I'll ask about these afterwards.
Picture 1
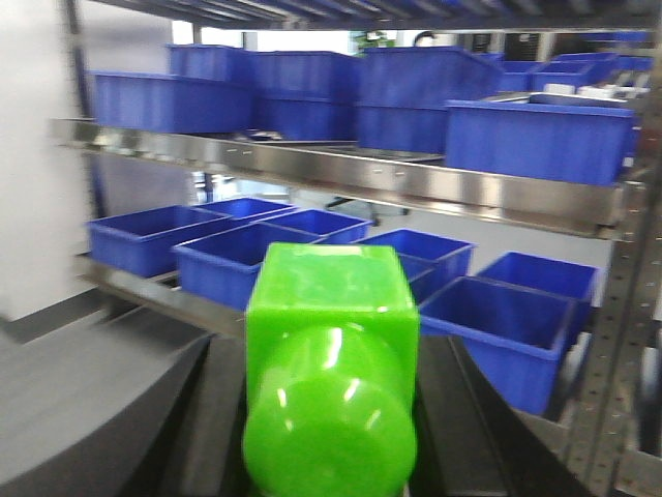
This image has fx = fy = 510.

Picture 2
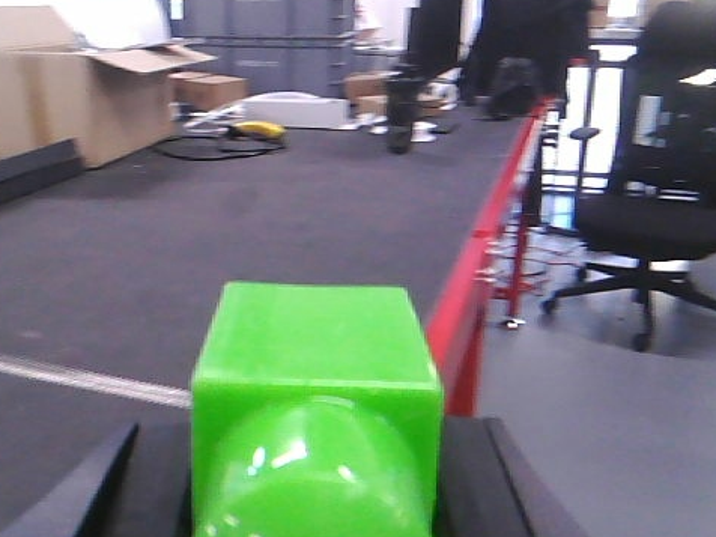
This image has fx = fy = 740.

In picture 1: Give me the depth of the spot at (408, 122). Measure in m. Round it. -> 1.7 metres
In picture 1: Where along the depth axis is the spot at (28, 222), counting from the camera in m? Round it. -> 1.9 metres
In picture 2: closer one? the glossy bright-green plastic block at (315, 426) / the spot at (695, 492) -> the glossy bright-green plastic block at (315, 426)
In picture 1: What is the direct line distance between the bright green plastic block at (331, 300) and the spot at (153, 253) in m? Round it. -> 1.9 metres
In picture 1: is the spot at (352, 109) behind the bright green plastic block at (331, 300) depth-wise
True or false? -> true
